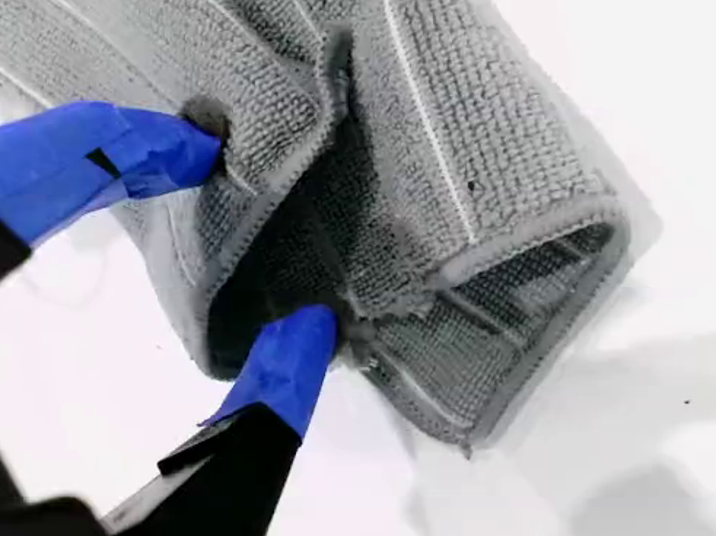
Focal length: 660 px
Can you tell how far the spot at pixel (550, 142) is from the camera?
About 11.4 cm
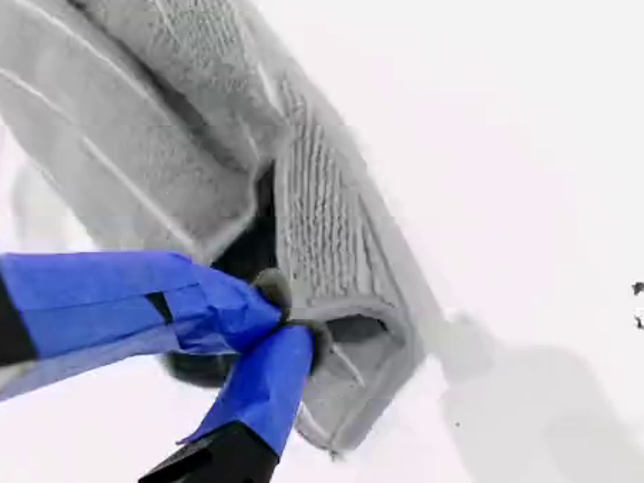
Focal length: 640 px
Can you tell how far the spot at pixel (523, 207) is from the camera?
About 17.0 cm
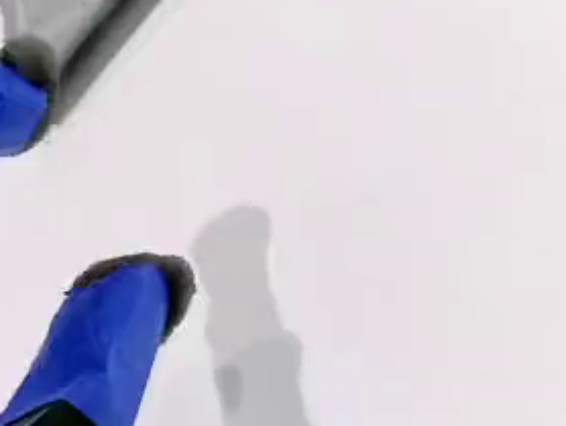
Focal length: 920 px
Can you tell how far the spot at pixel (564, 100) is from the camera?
About 12.2 cm
